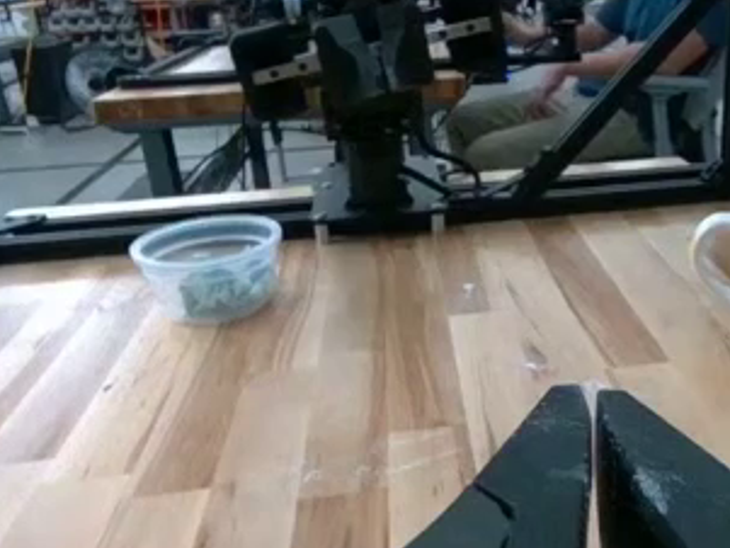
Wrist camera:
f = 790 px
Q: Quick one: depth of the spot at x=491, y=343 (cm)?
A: Approximately 52cm
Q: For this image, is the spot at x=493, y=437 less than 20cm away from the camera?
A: No
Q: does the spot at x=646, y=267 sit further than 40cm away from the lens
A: Yes
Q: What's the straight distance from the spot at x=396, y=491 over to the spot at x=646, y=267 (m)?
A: Approximately 0.32m
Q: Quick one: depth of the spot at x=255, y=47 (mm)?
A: Approximately 571mm
